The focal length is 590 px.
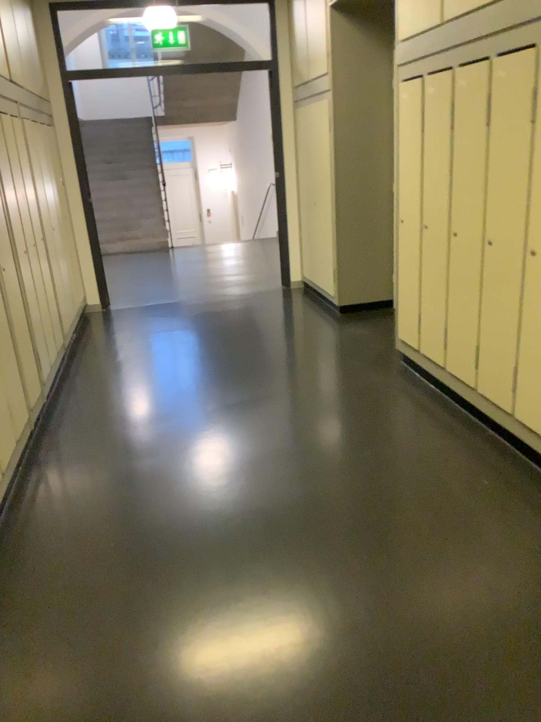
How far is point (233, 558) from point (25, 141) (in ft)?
9.63

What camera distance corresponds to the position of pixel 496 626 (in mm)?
1852

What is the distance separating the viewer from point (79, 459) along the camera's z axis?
3.08m

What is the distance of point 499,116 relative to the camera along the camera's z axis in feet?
8.39

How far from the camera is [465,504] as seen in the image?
8.10 ft

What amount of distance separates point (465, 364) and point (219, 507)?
1543mm

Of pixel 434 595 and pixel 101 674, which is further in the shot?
pixel 434 595

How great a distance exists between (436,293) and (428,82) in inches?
45.0

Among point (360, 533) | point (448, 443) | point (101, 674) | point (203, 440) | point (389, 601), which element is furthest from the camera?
point (203, 440)

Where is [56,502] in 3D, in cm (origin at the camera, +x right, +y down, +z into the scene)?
(-98, 68, 271)

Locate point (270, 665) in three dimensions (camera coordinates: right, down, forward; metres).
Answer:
(0.00, 0.94, 1.78)

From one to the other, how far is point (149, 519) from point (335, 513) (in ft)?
2.62

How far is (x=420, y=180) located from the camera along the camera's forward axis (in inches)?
135

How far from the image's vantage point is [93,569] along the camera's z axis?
2.25 metres

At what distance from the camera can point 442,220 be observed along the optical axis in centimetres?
322

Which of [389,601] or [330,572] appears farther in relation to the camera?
[330,572]

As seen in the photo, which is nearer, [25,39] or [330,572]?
[330,572]

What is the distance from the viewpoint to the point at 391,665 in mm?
1747

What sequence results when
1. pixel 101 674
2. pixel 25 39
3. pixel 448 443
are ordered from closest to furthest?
pixel 101 674, pixel 448 443, pixel 25 39

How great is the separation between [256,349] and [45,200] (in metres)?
1.84

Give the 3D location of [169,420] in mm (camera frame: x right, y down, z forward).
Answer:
(-588, 393, 3463)

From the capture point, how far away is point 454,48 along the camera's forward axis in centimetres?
284

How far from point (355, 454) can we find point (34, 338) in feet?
6.33
